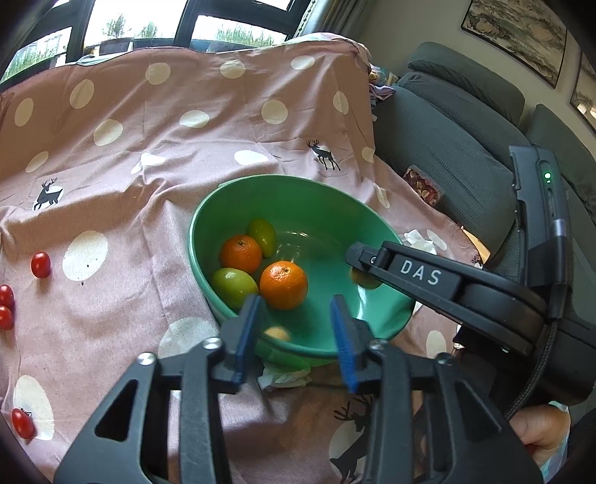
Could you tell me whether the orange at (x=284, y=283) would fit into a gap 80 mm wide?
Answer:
yes
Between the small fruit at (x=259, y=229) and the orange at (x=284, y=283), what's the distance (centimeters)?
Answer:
7.9 cm
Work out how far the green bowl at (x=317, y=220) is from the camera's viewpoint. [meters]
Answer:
0.278 m
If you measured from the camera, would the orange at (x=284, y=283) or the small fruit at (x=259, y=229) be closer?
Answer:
the orange
